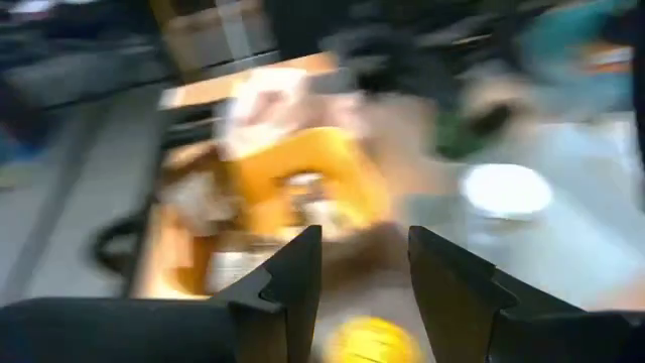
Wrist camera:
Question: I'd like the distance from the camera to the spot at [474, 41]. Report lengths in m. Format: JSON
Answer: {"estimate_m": 0.258}

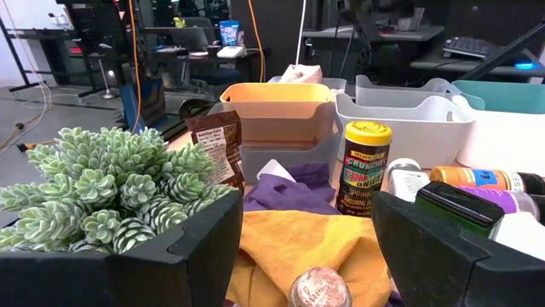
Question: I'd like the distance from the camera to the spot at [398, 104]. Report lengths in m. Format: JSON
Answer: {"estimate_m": 0.558}

